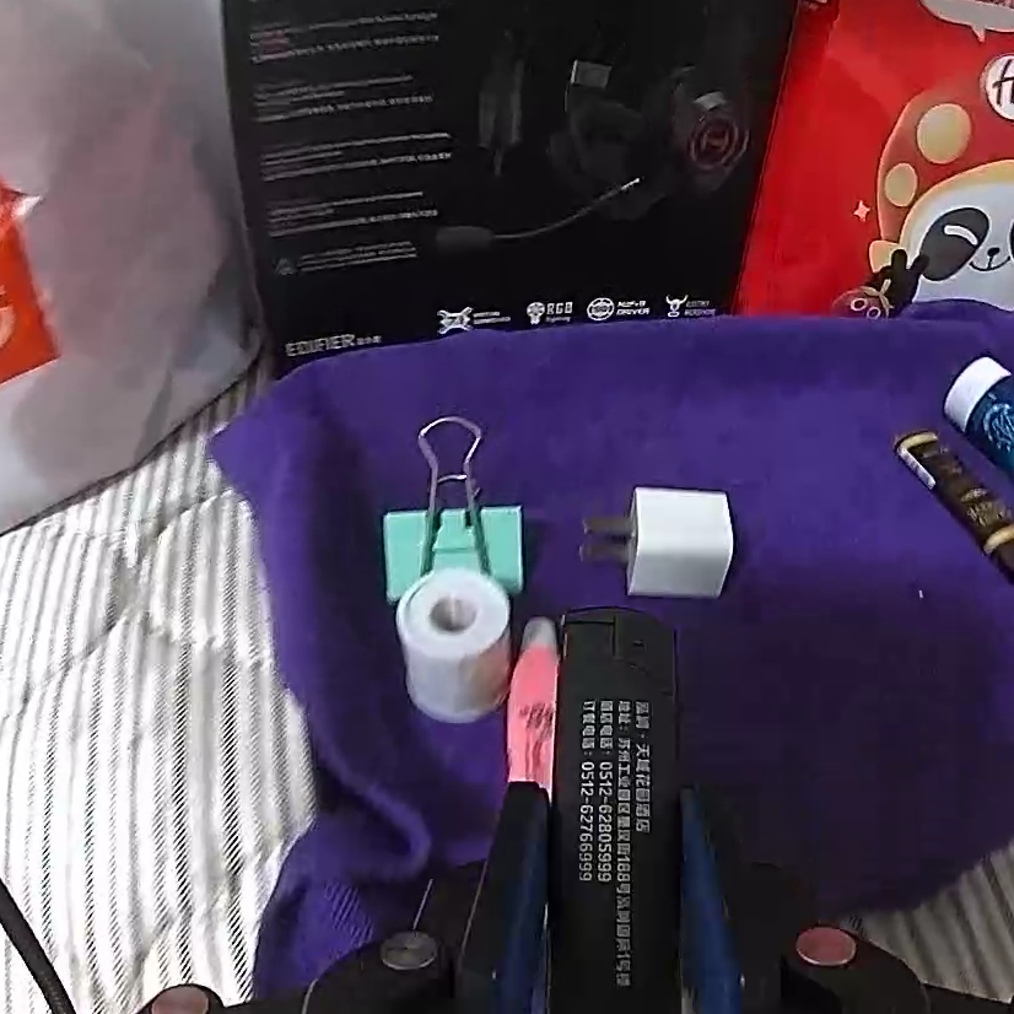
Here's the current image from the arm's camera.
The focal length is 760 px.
If the photo were rotated 180 degrees, which side would the white charger end up on, left or right? Left
Looking at this photo's reflection in a mirror, which side of the picture is the white charger on, right or left? Left
Was the camera aimed too far left to have the purple towel at (x=893, y=705) centred? Yes
